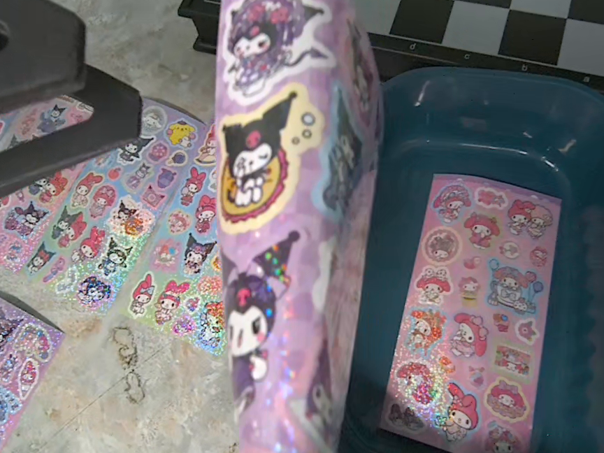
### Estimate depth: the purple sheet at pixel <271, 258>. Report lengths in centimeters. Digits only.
8.0

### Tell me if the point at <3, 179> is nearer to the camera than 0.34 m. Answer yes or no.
Yes.

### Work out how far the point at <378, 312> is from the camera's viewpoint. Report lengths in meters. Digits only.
0.327

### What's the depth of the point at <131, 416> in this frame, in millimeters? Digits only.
320

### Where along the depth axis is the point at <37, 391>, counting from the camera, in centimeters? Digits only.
33.1

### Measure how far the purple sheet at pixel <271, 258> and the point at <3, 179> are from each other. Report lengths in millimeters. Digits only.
124

